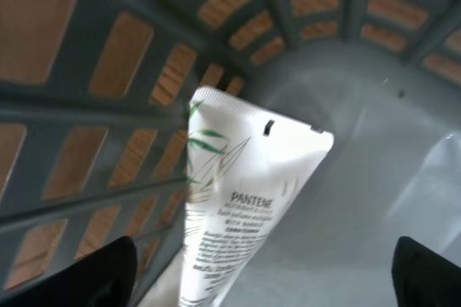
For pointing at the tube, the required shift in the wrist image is up.
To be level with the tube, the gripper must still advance 4 cm.
